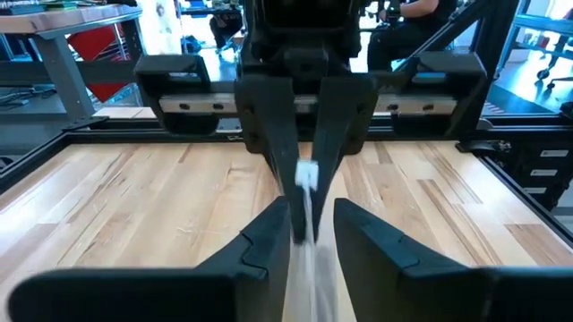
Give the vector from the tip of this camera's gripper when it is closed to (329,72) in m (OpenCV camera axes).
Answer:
(0.013, -0.070, 0.055)

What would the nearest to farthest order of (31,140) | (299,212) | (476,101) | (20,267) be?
(299,212)
(20,267)
(476,101)
(31,140)

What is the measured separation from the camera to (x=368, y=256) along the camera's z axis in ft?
0.23

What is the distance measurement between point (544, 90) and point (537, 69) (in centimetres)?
30.5

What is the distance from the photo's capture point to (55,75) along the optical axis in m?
1.01

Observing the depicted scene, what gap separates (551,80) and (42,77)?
4.54 m

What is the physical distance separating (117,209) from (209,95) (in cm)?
29.9

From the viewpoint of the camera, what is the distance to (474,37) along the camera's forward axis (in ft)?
1.46

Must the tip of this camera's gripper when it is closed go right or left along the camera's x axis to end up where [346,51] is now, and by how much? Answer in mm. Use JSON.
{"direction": "right", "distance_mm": 23}

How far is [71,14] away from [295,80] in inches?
48.74

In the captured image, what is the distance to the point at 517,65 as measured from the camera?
3338 mm

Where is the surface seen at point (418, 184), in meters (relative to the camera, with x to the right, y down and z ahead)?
(0.188, 0.031, 0.418)

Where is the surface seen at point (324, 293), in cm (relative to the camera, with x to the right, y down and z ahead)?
(3.4, 12.4, 27.4)

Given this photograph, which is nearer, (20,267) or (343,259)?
(343,259)

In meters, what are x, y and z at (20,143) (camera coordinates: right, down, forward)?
(-1.445, -0.107, 1.546)

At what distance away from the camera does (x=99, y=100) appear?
246.4 centimetres

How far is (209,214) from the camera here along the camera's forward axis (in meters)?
0.37

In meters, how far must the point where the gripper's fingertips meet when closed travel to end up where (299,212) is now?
0.02

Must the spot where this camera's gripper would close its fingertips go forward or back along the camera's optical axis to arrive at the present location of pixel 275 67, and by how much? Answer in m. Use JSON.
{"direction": "forward", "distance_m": 0.055}

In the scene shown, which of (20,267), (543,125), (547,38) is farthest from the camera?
(547,38)

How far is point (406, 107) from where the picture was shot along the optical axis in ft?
0.57

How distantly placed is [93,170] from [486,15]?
0.65m

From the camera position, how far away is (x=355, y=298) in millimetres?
80

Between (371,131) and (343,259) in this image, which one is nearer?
(343,259)

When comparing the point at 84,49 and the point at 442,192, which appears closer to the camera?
the point at 442,192

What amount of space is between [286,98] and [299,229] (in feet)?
0.22

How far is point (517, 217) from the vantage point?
355 mm
